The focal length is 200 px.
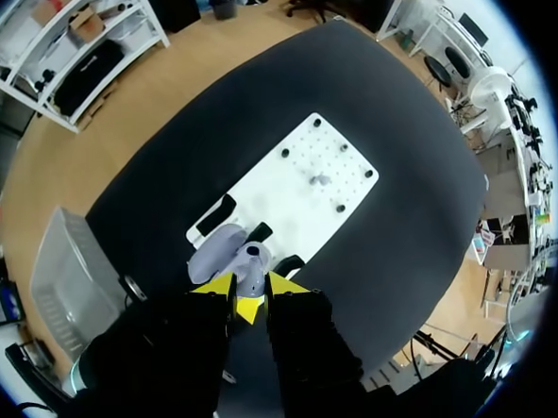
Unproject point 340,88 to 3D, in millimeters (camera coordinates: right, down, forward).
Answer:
(128, -237, 331)

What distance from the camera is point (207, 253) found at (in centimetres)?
11.6

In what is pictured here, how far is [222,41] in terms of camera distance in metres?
1.15

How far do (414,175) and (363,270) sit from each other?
0.21 meters

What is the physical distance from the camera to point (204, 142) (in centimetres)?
30.3

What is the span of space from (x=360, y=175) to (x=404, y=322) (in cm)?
31.2

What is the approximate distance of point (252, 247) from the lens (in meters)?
0.12

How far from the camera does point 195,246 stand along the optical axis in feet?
0.93

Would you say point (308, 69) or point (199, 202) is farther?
point (308, 69)

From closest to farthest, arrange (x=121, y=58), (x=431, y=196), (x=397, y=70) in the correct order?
(x=431, y=196), (x=397, y=70), (x=121, y=58)

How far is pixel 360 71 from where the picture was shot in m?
0.34

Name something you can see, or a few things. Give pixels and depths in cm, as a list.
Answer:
- open case (248, 262): 11.4 cm

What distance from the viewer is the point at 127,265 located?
274 millimetres

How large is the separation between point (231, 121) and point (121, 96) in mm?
1591

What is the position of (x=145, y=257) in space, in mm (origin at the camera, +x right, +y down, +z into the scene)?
(-224, 85, 279)

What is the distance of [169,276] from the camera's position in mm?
279

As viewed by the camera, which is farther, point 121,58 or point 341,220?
point 121,58

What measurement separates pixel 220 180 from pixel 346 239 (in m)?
0.22
